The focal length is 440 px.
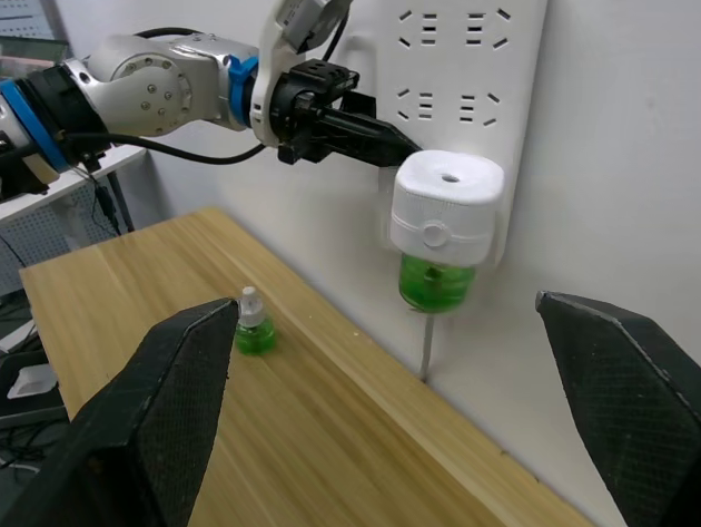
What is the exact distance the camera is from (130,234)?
70.4 cm

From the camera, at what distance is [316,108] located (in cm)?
28.8

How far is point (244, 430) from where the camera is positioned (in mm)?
426

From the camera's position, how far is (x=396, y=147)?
28.6 cm

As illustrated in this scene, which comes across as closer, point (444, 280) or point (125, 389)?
point (125, 389)

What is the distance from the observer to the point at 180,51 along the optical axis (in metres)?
0.30

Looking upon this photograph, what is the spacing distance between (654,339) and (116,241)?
29.51 inches

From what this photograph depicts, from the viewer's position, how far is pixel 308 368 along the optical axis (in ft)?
1.60

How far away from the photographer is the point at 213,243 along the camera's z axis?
2.251 ft

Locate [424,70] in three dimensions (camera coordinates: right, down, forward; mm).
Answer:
(45, -116, 261)

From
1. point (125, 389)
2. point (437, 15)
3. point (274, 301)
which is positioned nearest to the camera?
point (125, 389)

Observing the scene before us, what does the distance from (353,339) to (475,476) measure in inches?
7.78

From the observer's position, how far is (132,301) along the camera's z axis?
0.58m

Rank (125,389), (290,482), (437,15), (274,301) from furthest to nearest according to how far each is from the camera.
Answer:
(274,301) → (290,482) → (437,15) → (125,389)

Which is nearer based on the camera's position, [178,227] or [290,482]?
[290,482]

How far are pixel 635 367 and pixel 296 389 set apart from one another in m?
0.42

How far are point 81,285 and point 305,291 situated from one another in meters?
0.31

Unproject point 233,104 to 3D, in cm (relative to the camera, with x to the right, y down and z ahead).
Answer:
(-8.5, -11.5, 31.4)

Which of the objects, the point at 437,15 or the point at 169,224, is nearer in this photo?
the point at 437,15

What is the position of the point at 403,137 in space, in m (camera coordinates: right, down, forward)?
(0.034, -0.082, 0.284)

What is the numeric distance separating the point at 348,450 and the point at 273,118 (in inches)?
11.88

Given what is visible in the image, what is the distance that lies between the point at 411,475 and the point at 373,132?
300mm

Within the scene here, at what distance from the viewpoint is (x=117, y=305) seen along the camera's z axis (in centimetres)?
57.3
